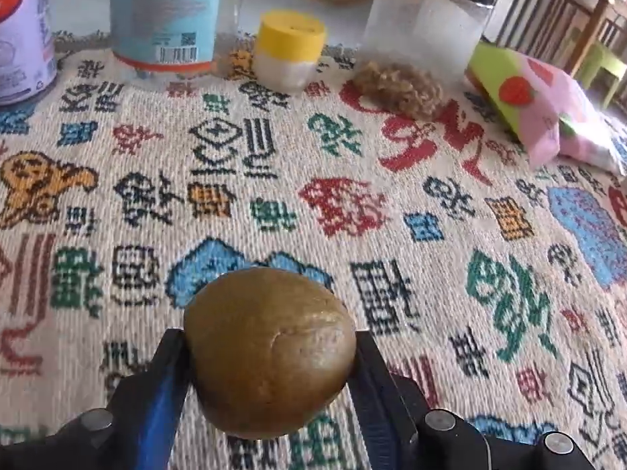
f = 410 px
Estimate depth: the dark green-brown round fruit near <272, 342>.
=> 0.093 m
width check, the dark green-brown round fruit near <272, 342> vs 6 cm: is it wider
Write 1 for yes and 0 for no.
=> 0
